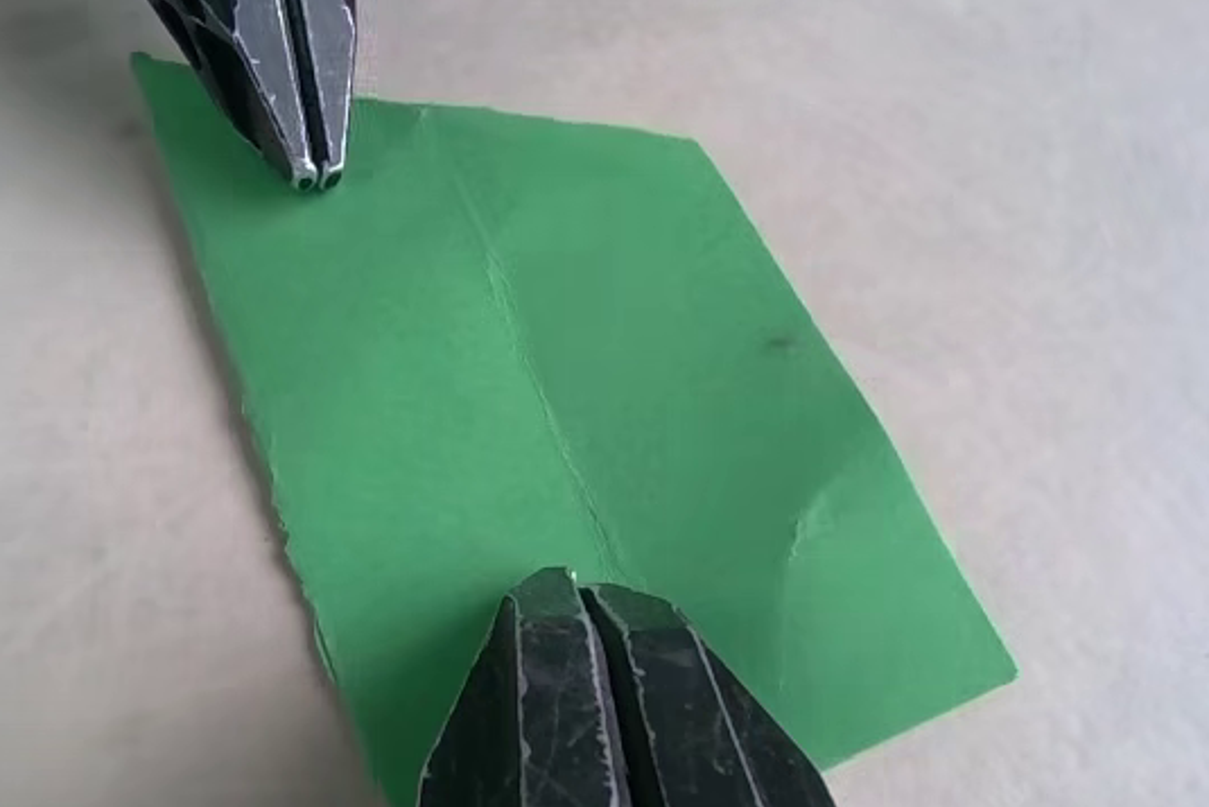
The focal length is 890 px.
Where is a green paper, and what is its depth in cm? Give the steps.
Pixel: (525, 351)
Edges: (272, 489), (794, 298)
Size in pixels = sqrt((794 - 272)**2 + (489 - 298)**2) = 556 px
True size ~ 7.9 cm
Distance = focal length * true size / size in pixels = 890 * 7.9 / 556 = 12.6 cm
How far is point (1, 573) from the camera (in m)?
0.106
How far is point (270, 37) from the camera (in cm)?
11.6
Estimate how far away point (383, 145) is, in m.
0.141
